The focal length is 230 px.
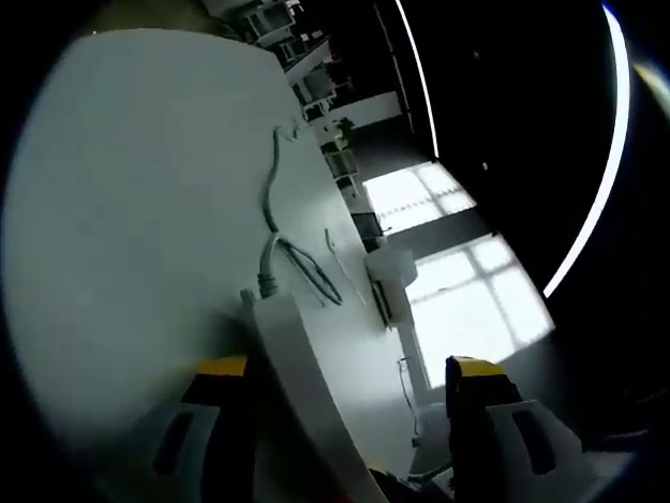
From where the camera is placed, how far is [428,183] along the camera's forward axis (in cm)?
401.8

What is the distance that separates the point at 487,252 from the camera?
2.788 m

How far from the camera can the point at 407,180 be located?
4264 millimetres

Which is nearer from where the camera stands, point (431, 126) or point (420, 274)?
point (420, 274)

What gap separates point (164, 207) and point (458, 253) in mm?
3458

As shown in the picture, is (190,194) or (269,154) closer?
(190,194)

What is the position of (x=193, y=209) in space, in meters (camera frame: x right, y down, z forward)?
(-0.094, -0.028, 0.126)

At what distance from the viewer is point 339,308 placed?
1.292ft

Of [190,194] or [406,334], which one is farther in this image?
[406,334]

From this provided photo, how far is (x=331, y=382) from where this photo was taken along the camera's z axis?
0.239 m

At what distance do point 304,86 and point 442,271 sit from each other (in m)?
3.097

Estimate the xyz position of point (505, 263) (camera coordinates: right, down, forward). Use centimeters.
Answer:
(244.4, 16.0, 257.1)

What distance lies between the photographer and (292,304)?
11.7 cm

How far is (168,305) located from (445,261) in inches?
132.31

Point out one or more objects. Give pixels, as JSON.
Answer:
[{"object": "grey power cable", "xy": [268, 201]}]

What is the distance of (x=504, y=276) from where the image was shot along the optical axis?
2.486 m

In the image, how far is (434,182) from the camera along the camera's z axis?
398.0cm

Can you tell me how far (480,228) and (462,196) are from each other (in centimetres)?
84.6
